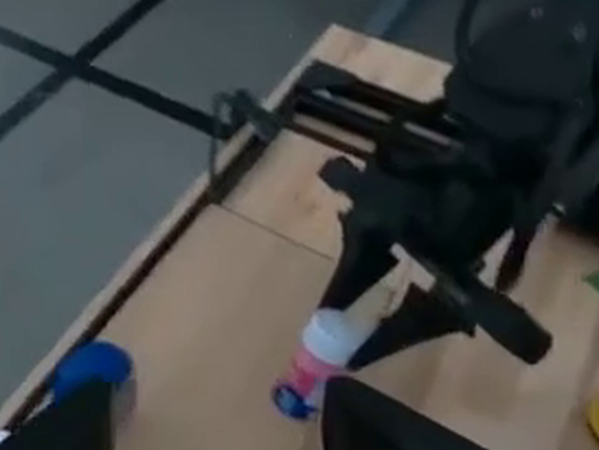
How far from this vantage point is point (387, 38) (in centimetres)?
248.7

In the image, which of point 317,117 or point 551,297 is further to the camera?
point 317,117

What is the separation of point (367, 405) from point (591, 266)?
75.7 cm

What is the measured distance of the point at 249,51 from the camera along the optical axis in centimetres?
237.8

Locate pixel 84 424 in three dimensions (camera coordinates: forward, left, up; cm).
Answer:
(8.1, 2.6, -2.4)

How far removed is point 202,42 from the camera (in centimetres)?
237.8

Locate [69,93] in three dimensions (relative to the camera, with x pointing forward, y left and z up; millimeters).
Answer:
(2133, 706, 406)

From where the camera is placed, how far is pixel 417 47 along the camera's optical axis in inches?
97.29

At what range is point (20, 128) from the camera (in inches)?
79.14

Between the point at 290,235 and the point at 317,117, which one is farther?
the point at 317,117

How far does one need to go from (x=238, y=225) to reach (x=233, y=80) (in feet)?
5.388

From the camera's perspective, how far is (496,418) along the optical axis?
659 mm

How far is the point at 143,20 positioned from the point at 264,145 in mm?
1765

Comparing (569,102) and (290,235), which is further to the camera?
(290,235)

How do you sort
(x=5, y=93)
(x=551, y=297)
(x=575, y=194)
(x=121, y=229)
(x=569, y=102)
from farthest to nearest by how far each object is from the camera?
(x=5, y=93), (x=121, y=229), (x=575, y=194), (x=551, y=297), (x=569, y=102)

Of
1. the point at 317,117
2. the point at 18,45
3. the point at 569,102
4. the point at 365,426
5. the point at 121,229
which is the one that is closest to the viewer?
the point at 365,426

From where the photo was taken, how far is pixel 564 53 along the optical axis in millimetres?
378

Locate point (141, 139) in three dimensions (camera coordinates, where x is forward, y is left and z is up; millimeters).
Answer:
(2041, 459, 248)

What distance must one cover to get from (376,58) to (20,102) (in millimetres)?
1449

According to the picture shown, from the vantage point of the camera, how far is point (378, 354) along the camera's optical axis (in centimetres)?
46.8

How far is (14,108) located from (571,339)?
70.53 inches

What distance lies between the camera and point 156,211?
6.130 feet

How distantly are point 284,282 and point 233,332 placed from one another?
73 millimetres
